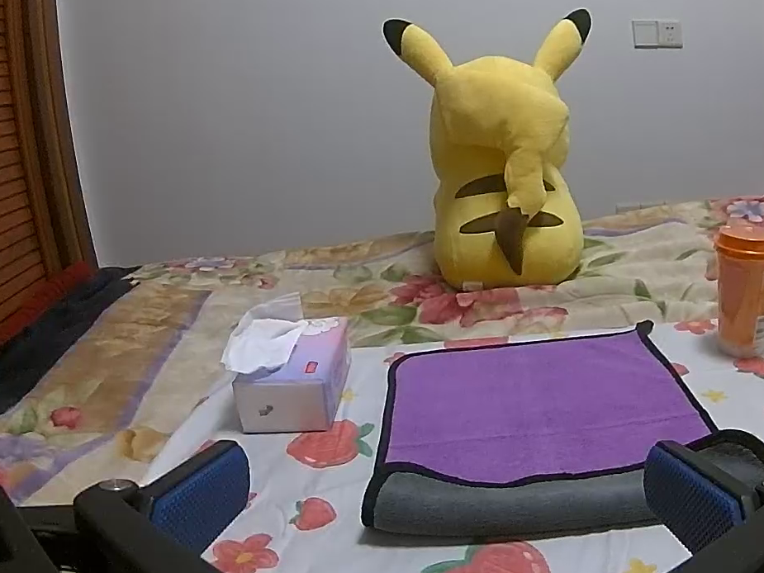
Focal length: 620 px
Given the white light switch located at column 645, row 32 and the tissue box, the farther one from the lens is the white light switch.
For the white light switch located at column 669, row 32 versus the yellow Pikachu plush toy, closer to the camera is the yellow Pikachu plush toy.
